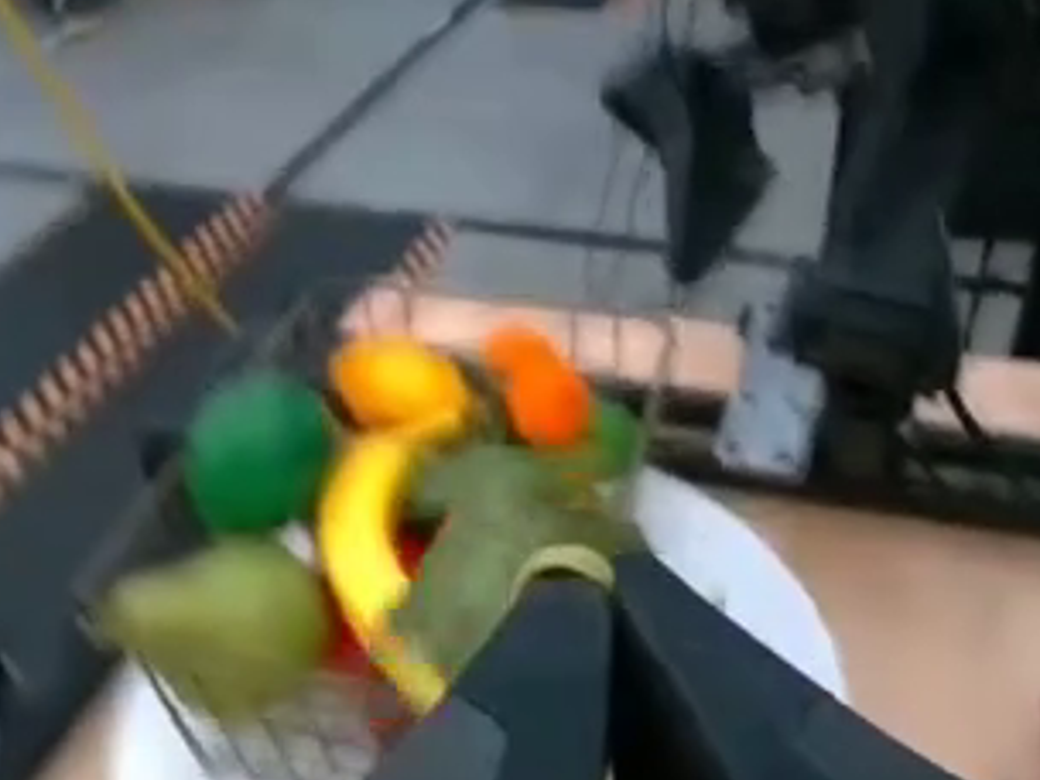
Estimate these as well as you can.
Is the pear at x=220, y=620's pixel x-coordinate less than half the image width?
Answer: yes
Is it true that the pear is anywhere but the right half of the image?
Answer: yes
